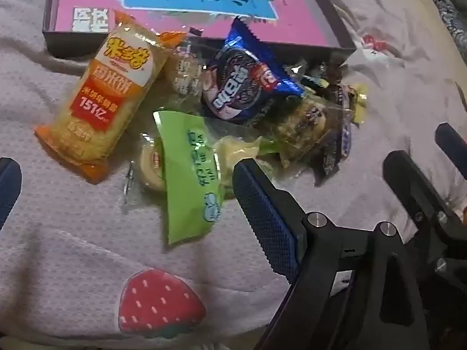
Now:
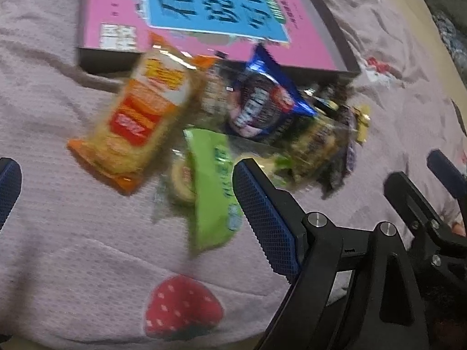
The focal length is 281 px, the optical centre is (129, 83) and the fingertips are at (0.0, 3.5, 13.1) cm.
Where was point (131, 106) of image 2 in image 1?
[93, 88]
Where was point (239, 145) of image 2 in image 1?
[218, 128]
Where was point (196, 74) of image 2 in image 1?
[162, 51]
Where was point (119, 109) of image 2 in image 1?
[81, 92]
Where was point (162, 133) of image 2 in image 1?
[126, 116]
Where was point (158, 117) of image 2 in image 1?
[120, 98]
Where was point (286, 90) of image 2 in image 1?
[268, 68]
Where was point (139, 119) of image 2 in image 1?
[101, 102]
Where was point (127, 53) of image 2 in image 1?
[94, 34]
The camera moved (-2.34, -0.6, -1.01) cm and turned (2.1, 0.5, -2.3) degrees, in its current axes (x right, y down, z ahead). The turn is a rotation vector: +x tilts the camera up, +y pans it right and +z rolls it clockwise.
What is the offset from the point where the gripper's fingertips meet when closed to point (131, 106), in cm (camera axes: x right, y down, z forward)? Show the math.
In image 1: (93, 88)
Lens distortion: small
With the camera's turn undone = (93, 88) rotated by (-2.1, -0.5, 2.3) degrees = (90, 97)
Parallax in x = 90 - 131 = -41 px
Pixels from centre = 90 - 129 = -39 px
Depth = (focal length · move right - pixels from centre · move ahead) / parallax = (281 · (-2.34) - (-39) · (-1.01)) / (-41) = (-657.54 - 39.39) / (-41) = -696.93 / (-41) = 17.0 cm
Right of the camera = (x - centre x) · depth / focal length = (131 - 129) · 17.0 / 281 = 0.1 cm
Down from the camera = (y - centre y) · depth / focal length = (106 - 83) · 17.0 / 281 = 1.4 cm
Offset = (right, down, depth) - fingertips = (0.1, 1.4, 17.0) - (0.0, 3.5, 13.1) = (0.1, -2.1, 3.9) cm
If I closed now, would that point be between the fingertips? no
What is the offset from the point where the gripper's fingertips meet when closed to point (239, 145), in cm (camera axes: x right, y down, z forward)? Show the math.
In image 1: (218, 128)
Lens distortion: too large to triangulate
Depth ≈ 19.1 cm
Right of the camera ≈ 8.0 cm
Down from the camera ≈ 4.5 cm
Offset = (right, down, depth) - fingertips = (8.0, 4.5, 19.1) - (0.0, 3.5, 13.1) = (8.0, 1.0, 6.0) cm
If I closed now, would that point be between the fingertips? no
